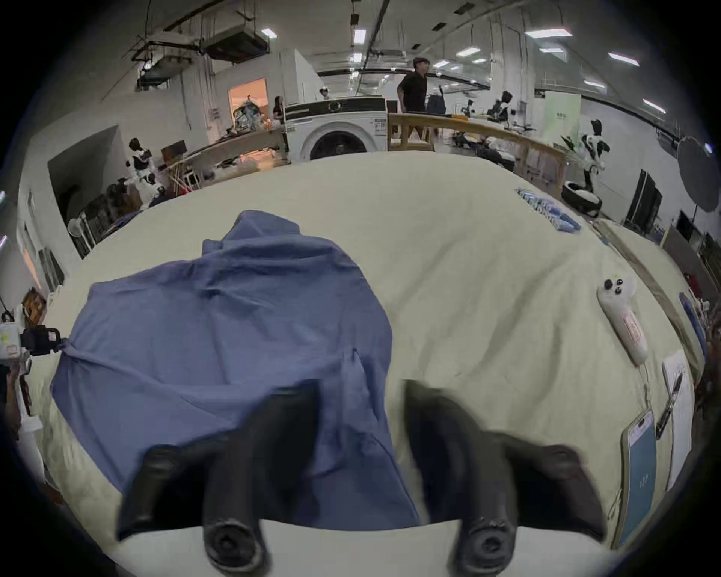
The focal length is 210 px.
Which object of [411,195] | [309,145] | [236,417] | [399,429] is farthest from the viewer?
[309,145]

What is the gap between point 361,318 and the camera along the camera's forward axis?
6.70 inches

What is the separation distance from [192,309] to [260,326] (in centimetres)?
10.3

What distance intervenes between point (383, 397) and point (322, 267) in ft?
0.46

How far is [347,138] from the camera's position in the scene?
3.526ft

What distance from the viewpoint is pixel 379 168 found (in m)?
0.54

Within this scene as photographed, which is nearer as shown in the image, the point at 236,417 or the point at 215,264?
the point at 236,417

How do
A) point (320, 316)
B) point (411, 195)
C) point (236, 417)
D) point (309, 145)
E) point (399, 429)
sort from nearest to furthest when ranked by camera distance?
point (236, 417) → point (399, 429) → point (320, 316) → point (411, 195) → point (309, 145)

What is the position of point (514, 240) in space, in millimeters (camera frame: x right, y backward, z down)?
(227, -256, -70)

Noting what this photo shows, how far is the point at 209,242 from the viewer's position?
22.6 cm

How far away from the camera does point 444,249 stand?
244 millimetres

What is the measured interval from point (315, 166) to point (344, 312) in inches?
24.40

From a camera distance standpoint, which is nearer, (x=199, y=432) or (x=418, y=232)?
(x=199, y=432)

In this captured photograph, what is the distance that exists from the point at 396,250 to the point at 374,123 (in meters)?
1.17

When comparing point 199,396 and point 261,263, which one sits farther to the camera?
point 261,263

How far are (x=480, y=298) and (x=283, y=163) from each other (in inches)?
67.00

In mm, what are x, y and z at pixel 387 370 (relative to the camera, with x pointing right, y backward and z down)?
(19, -142, 58)

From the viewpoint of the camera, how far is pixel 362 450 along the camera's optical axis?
0.08 m

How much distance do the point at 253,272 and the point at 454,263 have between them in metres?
0.22

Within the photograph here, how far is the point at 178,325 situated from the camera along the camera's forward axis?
17.9 cm

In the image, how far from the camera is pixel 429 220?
0.977 feet

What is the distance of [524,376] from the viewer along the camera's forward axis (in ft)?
0.41

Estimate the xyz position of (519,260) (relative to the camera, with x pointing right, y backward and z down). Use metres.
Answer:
(0.204, -0.224, -0.036)
